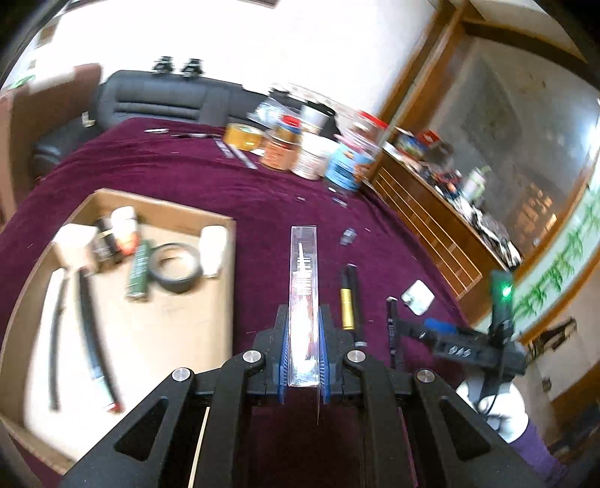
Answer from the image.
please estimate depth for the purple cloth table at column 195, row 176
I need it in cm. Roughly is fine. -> 38 centimeters
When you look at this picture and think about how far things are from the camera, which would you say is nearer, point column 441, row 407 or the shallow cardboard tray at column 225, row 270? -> point column 441, row 407
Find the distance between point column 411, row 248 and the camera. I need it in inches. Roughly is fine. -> 21 inches
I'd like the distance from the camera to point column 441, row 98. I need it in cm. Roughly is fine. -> 113 centimeters
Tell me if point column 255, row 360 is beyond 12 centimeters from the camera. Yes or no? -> no
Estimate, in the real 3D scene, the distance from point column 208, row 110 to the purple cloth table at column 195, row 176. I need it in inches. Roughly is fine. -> 44 inches
